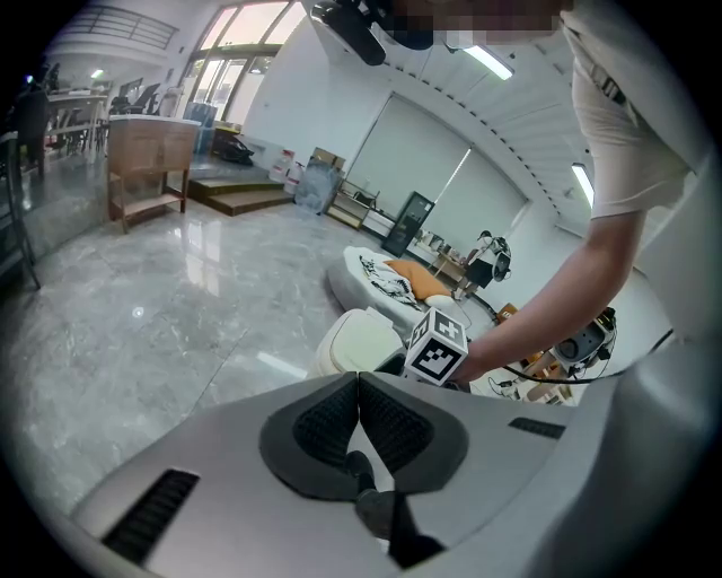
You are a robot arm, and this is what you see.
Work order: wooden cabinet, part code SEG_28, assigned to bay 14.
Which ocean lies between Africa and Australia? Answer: The Indian Ocean lies between Africa and Australia.
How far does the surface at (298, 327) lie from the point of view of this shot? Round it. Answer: 0.9 m
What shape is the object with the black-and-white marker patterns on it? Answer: A cube
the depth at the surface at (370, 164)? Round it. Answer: 2.7 m
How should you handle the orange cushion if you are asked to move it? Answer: Grip it gently by an edge or corner and lift it slowly so it doesn't slip.
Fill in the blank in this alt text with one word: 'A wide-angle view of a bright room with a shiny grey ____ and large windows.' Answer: Floor
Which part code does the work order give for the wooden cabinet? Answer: SEG_28
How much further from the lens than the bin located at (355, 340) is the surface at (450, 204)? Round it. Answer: 2.5 m
